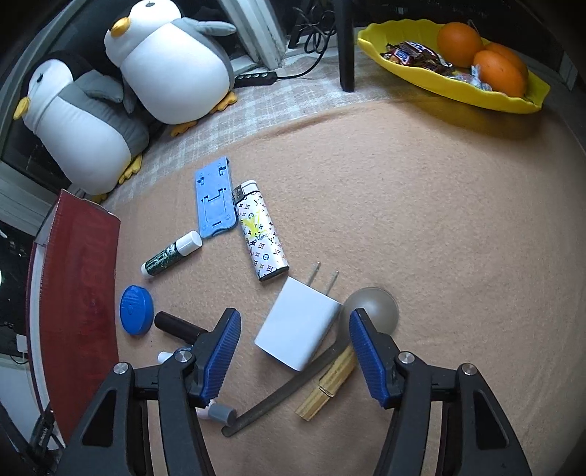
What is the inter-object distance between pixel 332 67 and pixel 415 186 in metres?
0.206

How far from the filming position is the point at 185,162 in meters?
0.230

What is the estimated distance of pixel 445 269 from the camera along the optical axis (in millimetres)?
128

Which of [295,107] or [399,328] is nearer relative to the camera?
[399,328]

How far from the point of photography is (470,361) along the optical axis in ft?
0.344

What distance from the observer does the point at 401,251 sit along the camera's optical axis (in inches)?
5.50

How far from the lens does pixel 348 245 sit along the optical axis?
151mm

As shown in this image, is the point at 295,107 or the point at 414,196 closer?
the point at 414,196

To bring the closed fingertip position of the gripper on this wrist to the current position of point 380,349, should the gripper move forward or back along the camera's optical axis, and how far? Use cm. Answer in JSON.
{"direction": "back", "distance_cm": 5.2}

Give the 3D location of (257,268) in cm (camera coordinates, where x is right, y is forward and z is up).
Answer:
(-2.5, 15.4, -1.0)

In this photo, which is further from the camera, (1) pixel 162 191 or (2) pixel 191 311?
(1) pixel 162 191

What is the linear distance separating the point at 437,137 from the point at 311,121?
120 mm

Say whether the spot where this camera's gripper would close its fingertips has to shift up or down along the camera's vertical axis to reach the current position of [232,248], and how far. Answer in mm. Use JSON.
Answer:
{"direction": "up", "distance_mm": 41}

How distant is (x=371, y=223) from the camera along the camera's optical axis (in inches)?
5.92

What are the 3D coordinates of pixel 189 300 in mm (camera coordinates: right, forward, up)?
(-88, 173, -39)

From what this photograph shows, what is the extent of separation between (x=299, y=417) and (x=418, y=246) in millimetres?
142

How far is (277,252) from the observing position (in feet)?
0.507

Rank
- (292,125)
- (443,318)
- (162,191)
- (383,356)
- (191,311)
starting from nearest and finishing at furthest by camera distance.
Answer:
(383,356) < (443,318) < (191,311) < (292,125) < (162,191)

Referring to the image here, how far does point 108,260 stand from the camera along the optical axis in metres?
0.208

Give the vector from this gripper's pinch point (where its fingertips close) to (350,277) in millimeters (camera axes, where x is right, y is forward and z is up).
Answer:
(36, 15, 21)

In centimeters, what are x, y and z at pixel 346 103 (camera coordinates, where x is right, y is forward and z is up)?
(5.3, 18.8, 15.3)

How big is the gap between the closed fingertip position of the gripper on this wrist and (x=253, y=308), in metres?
0.041

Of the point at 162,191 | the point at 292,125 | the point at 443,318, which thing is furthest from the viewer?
the point at 162,191

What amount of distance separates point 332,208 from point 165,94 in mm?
235

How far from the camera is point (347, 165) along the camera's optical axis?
0.168 m

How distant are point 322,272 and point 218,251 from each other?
86 mm

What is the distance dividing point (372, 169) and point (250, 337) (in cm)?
15.6
